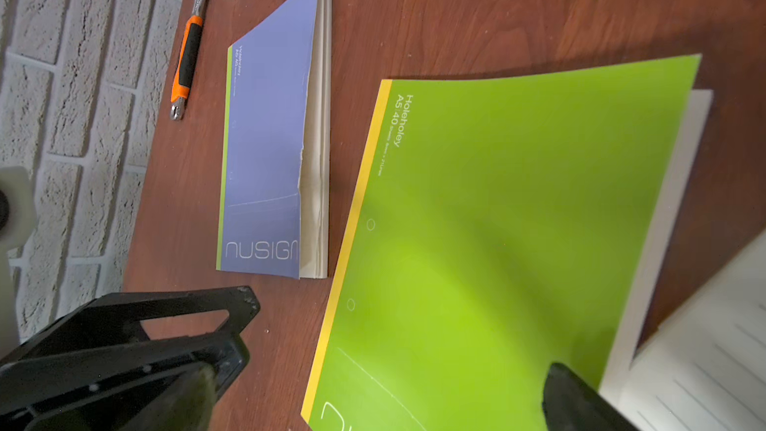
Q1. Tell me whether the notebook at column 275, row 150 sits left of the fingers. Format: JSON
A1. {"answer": true}

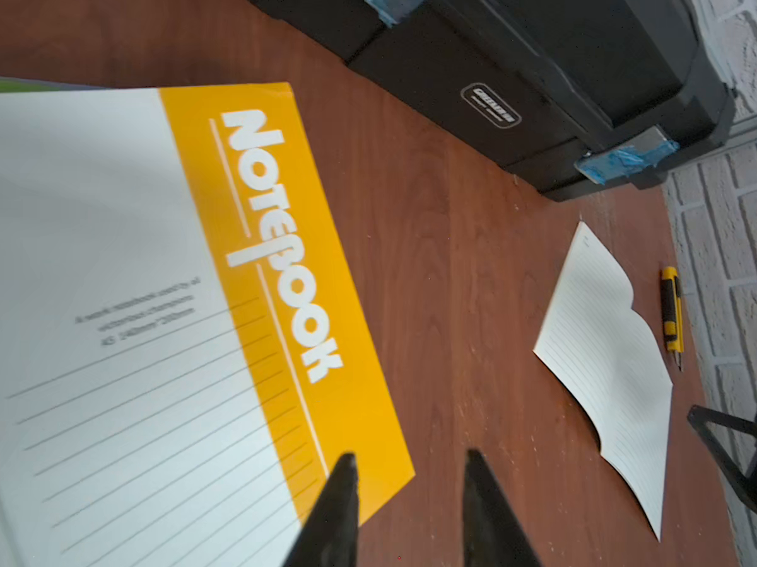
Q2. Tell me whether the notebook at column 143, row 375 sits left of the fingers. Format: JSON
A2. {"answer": true}

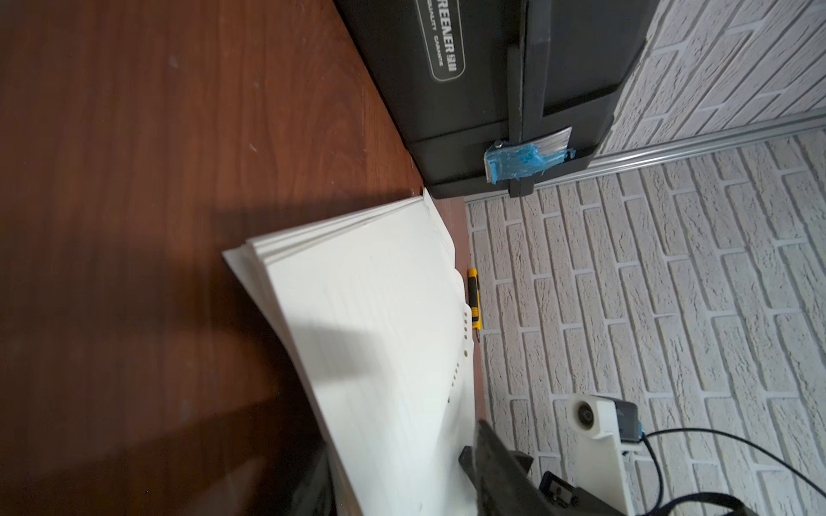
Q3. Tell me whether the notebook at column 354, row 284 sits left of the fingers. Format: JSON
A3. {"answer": true}

